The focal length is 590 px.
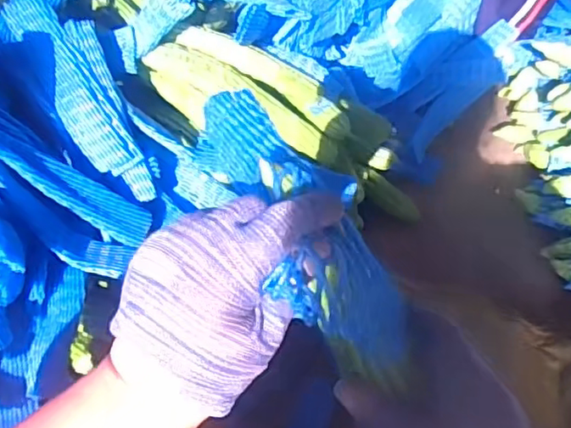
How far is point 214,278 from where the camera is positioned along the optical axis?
27.6 cm

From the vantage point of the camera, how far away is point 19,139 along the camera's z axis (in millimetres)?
637

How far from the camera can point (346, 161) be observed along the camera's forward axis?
92.4 centimetres

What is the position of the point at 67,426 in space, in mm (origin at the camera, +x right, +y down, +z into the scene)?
(-105, 102, 284)

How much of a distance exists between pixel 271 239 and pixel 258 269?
0.61 inches

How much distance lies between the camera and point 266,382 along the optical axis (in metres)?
0.802

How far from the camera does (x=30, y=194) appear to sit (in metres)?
0.646

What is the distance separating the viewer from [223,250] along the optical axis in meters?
0.279

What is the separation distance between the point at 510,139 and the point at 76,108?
78.0 centimetres

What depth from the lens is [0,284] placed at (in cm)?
58.9

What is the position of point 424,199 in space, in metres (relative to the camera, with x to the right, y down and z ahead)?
(0.244, -0.027, 1.044)

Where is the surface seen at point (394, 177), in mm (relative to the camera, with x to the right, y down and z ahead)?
(192, -68, 1051)

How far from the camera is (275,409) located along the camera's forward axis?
0.795 meters

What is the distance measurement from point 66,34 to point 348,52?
1.730 ft

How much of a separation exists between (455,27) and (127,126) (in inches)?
25.25

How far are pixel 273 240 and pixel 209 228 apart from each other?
1.37 inches

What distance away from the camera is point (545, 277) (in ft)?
3.128
